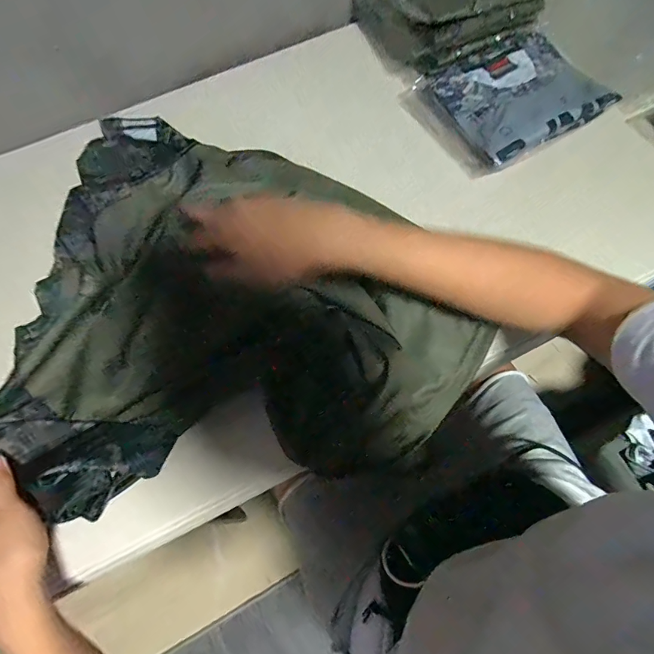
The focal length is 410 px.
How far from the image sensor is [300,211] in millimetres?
348

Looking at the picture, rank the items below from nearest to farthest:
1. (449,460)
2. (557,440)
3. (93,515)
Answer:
1. (93,515)
2. (449,460)
3. (557,440)

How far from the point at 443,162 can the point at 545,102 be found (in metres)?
0.144

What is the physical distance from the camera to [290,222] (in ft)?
1.149

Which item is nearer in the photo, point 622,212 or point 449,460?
point 449,460

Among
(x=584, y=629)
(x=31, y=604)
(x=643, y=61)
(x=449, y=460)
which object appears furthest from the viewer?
(x=643, y=61)

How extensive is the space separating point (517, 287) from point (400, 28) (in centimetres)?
46.1

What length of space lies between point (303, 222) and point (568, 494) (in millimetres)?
494

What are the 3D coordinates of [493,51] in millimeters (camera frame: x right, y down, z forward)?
(238, -392, 586)

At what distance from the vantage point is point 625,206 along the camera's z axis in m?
0.616

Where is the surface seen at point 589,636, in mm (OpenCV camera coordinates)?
(159, 188, 236)

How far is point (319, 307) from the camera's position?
45.3 cm

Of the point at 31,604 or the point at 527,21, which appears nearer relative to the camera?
the point at 31,604

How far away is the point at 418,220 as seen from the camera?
0.672 m

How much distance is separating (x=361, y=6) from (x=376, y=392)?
60.9 centimetres

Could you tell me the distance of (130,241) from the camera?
1.657 feet

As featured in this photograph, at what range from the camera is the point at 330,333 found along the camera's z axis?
45.3 centimetres

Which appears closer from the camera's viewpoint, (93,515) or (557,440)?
(93,515)

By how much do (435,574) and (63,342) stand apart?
0.464m

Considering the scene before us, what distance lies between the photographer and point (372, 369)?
0.444 m

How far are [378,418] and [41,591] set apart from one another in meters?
0.326

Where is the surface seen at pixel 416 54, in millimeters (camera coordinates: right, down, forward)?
(129, -389, 593)

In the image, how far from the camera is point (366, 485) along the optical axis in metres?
0.499
